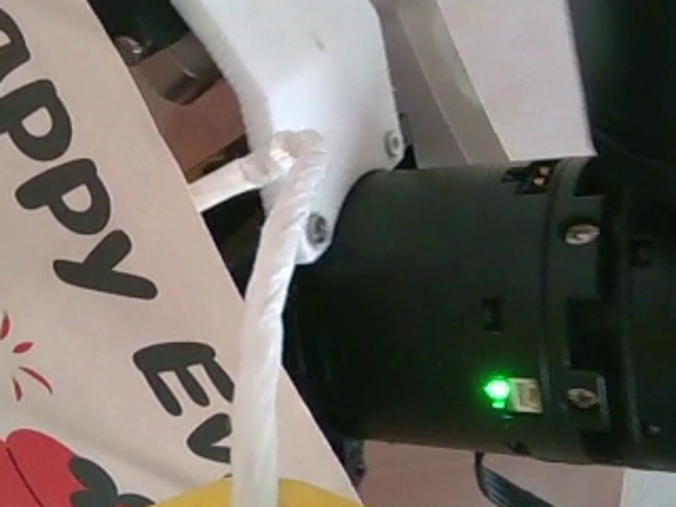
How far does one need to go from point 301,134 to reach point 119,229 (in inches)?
1.37

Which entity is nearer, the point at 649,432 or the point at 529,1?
the point at 649,432

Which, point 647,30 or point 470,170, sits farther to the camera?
point 470,170

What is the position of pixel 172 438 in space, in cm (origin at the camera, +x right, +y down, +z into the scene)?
(-3.1, 3.4, 15.2)

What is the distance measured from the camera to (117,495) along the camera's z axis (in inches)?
6.63

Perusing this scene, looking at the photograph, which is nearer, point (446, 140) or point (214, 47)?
point (214, 47)

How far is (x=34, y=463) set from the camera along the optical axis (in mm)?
175

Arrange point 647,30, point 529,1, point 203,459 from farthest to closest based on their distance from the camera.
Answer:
point 529,1
point 203,459
point 647,30

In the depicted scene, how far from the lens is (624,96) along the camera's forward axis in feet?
0.35

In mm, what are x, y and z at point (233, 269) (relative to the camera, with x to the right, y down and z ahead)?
(-18, 3, 141)

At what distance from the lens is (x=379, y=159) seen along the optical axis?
0.566ft

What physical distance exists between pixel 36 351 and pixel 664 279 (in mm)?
111

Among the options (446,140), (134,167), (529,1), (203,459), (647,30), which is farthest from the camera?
(529,1)

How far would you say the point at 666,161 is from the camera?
0.11 metres

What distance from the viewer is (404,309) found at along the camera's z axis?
0.15 m

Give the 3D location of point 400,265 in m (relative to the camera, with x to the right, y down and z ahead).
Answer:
(0.011, 0.002, 0.147)

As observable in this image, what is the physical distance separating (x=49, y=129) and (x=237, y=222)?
0.127 ft

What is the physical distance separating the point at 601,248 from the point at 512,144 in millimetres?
460

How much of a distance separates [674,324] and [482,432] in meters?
0.04

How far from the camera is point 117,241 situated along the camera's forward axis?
13.7 cm

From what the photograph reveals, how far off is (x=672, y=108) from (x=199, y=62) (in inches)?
3.07

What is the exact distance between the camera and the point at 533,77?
1.823 ft

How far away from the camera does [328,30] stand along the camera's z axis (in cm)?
15.5
